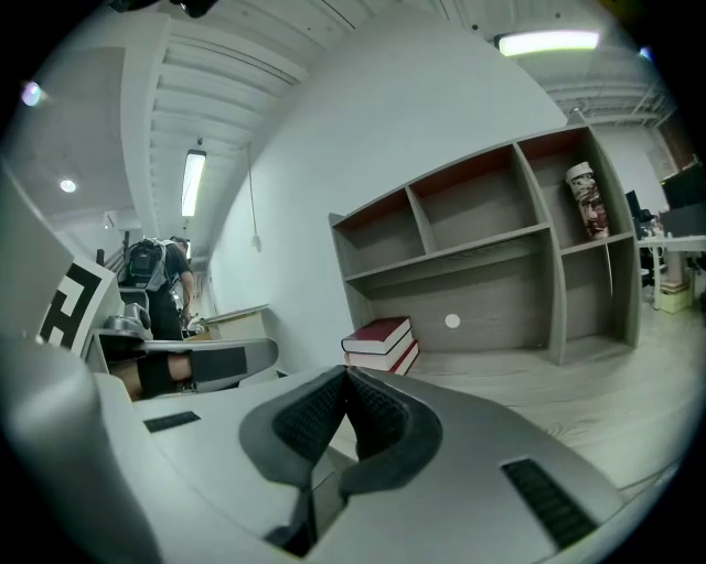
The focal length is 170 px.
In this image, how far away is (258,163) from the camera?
3.914ft

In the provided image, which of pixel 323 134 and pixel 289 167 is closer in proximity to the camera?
pixel 323 134

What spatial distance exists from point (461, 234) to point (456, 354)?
38.8 centimetres

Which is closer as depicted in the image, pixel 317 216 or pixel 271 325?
pixel 317 216

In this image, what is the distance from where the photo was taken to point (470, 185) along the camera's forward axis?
0.40 meters

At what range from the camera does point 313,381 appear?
0.08 m

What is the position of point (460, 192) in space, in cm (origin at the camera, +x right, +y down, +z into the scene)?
(33.3, -28.1, 41.9)

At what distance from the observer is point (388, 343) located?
0.44m

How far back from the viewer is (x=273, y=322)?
4.267 ft

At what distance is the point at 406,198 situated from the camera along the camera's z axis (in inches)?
18.90

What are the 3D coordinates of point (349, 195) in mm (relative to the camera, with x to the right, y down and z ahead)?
(-11, -391, 685)

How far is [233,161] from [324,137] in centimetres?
167.4

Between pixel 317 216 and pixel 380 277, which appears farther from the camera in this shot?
pixel 317 216

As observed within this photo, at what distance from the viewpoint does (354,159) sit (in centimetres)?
63.9

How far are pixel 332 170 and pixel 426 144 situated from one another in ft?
1.47

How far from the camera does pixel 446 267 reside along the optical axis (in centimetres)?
47.3

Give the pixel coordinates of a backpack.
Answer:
[145,261]

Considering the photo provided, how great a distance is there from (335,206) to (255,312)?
32.00 inches
